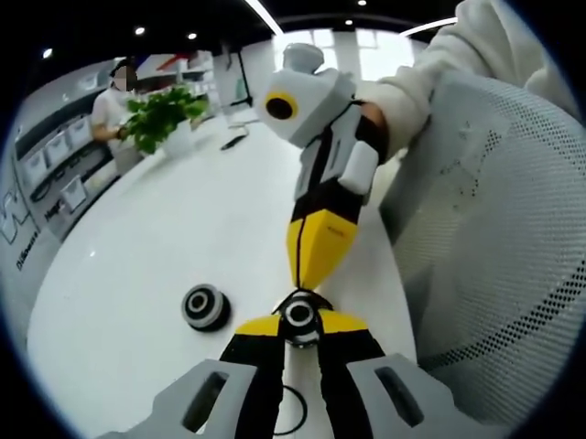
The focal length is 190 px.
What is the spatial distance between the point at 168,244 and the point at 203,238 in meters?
0.062

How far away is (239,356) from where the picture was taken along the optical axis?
0.060 m

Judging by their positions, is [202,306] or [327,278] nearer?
[202,306]

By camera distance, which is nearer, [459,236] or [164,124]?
[459,236]

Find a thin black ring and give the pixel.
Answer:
(304, 414)

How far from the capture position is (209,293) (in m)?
0.146

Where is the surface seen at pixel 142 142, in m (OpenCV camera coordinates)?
(-0.562, -0.297, 0.491)

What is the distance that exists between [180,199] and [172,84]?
11.482 ft

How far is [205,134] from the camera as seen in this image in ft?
2.780

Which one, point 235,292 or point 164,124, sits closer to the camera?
point 235,292

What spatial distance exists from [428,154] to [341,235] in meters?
0.147

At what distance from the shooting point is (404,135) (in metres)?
0.157

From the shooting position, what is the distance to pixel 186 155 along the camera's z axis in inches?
23.34

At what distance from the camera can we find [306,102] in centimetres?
12.6

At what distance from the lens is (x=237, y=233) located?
0.227 meters

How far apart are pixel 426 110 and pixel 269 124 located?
0.535 ft

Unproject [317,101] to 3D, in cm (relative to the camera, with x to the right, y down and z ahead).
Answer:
(1.5, -9.1, 12.4)

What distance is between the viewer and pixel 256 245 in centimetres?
20.7
